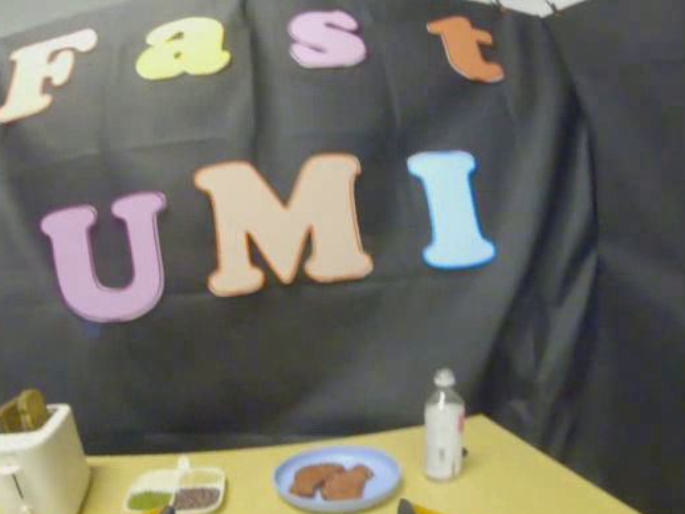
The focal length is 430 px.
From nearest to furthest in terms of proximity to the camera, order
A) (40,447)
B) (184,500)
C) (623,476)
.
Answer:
(40,447)
(184,500)
(623,476)

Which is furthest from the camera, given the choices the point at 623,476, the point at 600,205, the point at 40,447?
the point at 600,205

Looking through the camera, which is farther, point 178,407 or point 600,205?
point 600,205

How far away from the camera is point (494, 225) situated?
0.99 metres

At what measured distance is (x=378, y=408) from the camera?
0.91 meters

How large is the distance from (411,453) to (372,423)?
22.5 centimetres

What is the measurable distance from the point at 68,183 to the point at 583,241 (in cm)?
126.8

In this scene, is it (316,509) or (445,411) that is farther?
(445,411)

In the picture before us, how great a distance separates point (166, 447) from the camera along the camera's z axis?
33.86 inches

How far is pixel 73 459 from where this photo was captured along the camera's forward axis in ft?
1.74

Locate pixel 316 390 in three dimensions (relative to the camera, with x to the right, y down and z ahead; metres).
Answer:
(-0.056, 0.336, 0.916)

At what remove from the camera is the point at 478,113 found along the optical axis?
3.400 feet

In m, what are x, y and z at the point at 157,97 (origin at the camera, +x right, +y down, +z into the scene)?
(-0.435, -0.485, 0.955)

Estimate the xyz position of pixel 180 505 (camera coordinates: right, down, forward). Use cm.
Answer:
(-23.2, 40.8, 50.0)

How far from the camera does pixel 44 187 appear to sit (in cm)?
88.4

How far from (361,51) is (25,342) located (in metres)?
1.20

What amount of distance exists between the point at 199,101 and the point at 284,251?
48.7 cm

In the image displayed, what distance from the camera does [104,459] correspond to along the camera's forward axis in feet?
2.25

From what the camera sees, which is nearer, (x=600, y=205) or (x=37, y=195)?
(x=37, y=195)

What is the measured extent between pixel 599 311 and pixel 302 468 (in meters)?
0.84

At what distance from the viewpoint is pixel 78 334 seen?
2.815ft

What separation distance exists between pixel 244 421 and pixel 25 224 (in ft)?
2.57

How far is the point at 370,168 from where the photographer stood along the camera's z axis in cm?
99.6
